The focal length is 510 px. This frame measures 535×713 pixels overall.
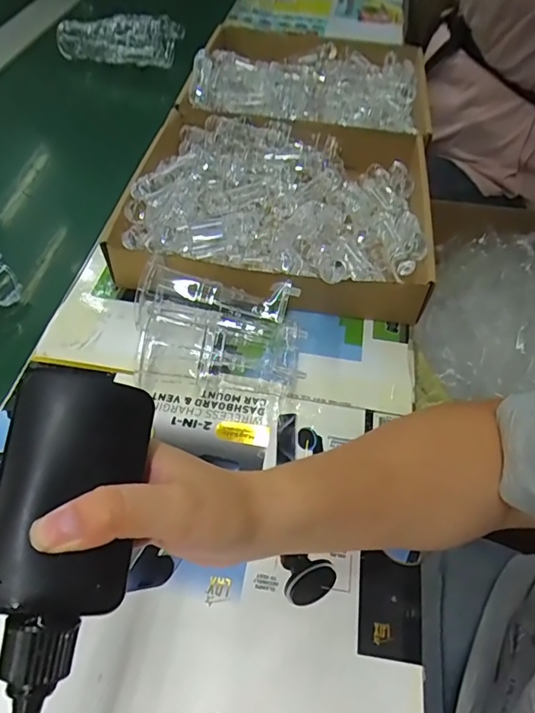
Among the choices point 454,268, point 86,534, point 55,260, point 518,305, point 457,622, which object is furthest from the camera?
point 55,260

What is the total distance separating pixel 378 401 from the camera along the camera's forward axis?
0.435 m

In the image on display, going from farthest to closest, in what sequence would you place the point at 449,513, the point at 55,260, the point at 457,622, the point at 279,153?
1. the point at 55,260
2. the point at 279,153
3. the point at 457,622
4. the point at 449,513

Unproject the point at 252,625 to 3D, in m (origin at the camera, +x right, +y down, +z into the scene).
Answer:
(-0.009, 0.171, 0.327)

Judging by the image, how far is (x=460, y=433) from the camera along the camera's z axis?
1.142 ft

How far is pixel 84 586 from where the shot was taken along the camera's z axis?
19.4cm

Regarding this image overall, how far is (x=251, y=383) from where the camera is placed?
0.442 metres

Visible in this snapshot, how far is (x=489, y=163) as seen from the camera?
85.0cm

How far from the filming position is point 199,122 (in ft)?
2.089

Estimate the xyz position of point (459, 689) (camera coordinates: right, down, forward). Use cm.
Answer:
(15.6, 27.0, 41.8)

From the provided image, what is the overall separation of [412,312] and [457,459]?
18.5 cm

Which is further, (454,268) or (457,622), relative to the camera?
(454,268)

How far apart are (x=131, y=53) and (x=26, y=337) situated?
546 millimetres

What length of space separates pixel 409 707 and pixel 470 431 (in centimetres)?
17.2

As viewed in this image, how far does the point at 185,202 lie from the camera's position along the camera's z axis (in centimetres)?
51.9

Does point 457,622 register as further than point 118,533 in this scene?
Yes

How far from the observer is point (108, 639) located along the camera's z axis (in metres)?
0.323

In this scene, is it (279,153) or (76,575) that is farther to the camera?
(279,153)

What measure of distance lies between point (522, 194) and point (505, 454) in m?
0.640

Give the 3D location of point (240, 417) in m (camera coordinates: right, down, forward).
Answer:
(-0.022, 0.051, 0.427)

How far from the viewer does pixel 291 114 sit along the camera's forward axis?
2.194ft

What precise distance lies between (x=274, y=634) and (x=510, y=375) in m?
0.522

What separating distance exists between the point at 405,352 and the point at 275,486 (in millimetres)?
253
